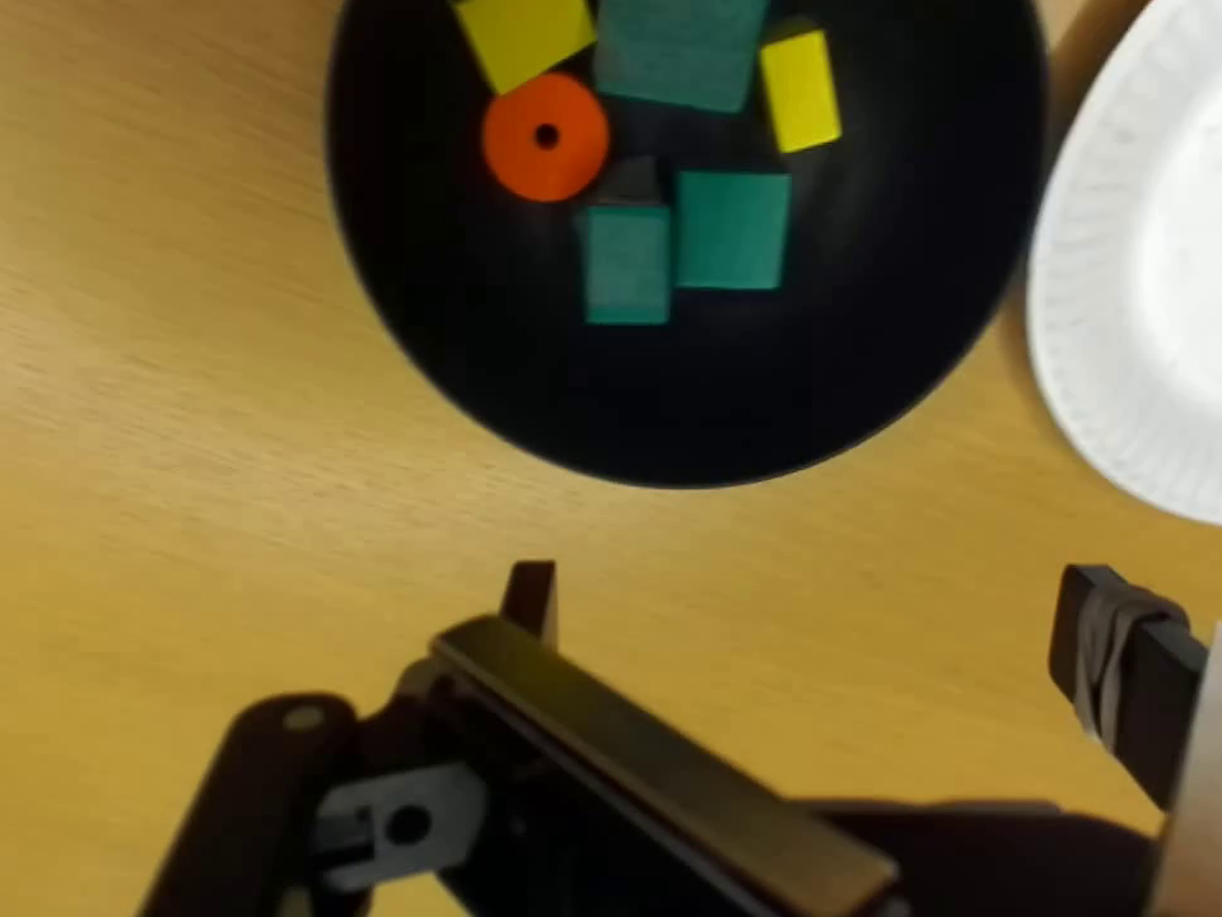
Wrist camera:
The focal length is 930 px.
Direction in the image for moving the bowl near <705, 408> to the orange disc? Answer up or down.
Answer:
up
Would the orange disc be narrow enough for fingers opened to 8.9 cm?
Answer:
yes
